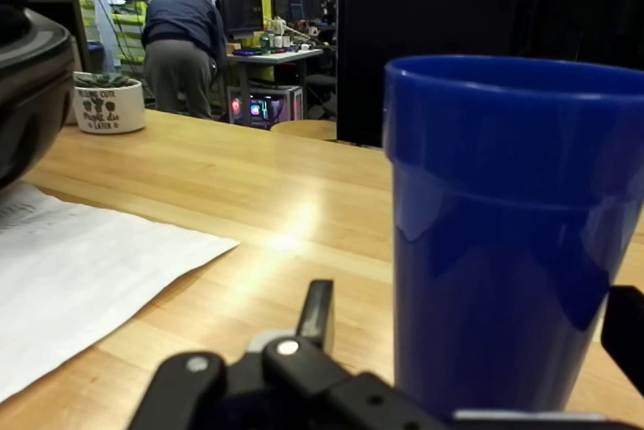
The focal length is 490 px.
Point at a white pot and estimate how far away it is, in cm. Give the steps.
Pixel: (107, 109)
Edges: (106, 88), (112, 134)
Size in the image = sqrt((112 - 106)^2 + (134 - 88)^2) = 46 px
Physical size: about 5.7 cm
Distance = focal length * physical size / size in the image = 490 * 5.7 / 46 = 60.7 cm
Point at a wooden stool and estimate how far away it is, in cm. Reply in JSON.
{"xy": [311, 127], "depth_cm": 212.4}
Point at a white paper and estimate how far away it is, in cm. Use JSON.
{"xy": [59, 265], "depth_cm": 32.3}
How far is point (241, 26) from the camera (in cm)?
468.8
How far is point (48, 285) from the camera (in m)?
0.300
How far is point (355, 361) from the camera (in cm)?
25.8
